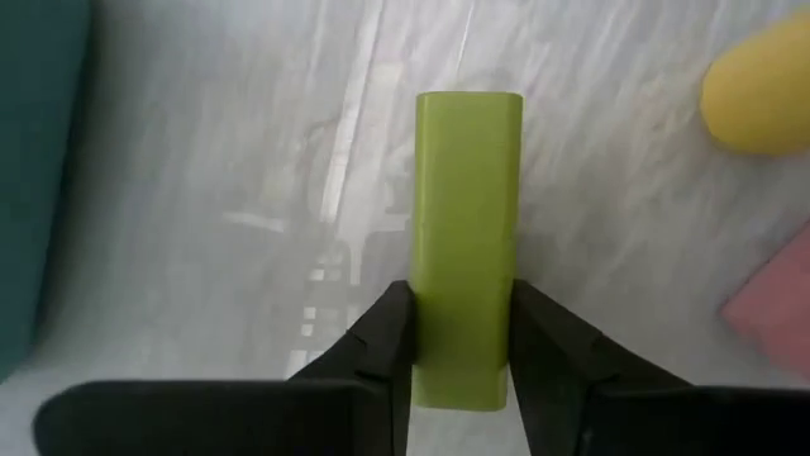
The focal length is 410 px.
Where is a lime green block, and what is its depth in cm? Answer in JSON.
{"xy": [468, 120], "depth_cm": 8.7}
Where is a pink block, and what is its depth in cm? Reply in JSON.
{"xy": [766, 312], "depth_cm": 10.0}
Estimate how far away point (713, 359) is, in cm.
11.4
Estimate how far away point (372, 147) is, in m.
0.12
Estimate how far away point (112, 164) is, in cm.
12.1
